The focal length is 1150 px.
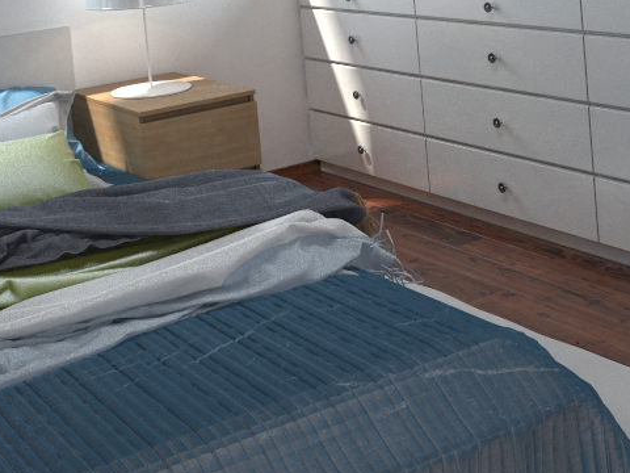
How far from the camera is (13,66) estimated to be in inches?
156

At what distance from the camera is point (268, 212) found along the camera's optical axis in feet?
9.36

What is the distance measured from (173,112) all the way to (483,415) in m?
1.81

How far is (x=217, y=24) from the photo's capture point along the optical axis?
14.5 feet

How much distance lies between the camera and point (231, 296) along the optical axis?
101 inches

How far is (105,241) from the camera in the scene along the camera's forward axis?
275 cm

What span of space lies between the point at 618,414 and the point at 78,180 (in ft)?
5.17

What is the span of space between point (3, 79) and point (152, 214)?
1.41 metres

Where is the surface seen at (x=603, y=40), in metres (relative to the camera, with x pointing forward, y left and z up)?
(3.29, -0.83, 0.55)

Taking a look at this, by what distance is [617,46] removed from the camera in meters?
3.26

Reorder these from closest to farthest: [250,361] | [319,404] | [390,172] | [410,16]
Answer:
[319,404] < [250,361] < [410,16] < [390,172]

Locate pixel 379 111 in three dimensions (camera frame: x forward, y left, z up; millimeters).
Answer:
(4297, -243, 456)

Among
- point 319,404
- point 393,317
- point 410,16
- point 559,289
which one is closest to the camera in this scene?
point 319,404

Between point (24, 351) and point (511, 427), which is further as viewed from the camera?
point (24, 351)

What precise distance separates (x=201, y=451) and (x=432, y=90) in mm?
2235

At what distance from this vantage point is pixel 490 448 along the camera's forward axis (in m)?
2.19

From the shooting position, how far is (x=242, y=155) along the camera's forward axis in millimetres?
3857

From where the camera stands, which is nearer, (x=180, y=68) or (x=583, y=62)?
(x=583, y=62)

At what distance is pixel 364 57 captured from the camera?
4.29m

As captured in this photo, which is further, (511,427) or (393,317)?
(393,317)

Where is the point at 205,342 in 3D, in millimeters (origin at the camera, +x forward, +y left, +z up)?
(2417, 221, -204)

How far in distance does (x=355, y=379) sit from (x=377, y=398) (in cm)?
6

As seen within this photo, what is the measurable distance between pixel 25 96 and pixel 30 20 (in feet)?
1.06
